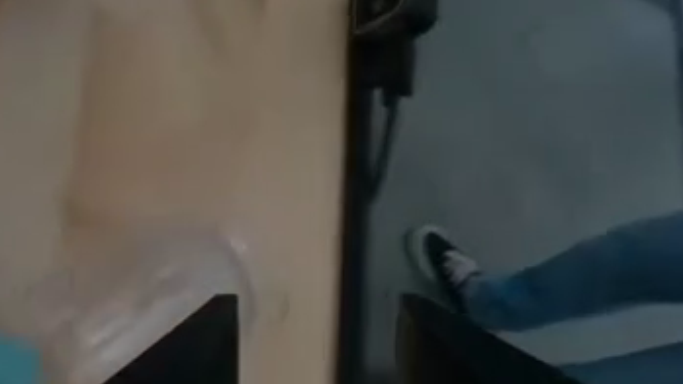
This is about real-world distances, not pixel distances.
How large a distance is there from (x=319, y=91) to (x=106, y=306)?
17.6cm

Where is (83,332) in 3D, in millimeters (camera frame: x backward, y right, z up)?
(-273, -117, -63)

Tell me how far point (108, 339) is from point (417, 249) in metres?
1.225

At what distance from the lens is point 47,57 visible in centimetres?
29.1

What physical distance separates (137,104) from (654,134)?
220.2 centimetres

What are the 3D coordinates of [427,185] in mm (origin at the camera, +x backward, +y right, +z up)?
(-1604, 206, 15)

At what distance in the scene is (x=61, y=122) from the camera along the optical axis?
11.34 inches

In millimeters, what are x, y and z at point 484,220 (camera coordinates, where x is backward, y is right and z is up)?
(-1685, 361, -75)

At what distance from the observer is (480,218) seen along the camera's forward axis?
1.678 metres

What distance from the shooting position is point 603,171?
2011 millimetres

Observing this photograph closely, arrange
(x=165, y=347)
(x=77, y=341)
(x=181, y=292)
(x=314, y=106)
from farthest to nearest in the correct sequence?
(x=314, y=106) > (x=181, y=292) > (x=77, y=341) > (x=165, y=347)

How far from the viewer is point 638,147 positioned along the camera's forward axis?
7.015ft

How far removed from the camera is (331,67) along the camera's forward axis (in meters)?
0.387

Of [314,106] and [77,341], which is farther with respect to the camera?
[314,106]

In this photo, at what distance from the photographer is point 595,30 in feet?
7.099

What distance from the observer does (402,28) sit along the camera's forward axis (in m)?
0.363

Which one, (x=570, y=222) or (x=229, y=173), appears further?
(x=570, y=222)

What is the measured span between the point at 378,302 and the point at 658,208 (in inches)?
78.74

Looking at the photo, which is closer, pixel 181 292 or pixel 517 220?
pixel 181 292

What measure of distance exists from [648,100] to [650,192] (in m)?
0.327

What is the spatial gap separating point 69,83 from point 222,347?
25.3cm

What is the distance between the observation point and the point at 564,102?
1.983 metres

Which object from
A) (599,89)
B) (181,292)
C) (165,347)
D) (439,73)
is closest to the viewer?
(165,347)
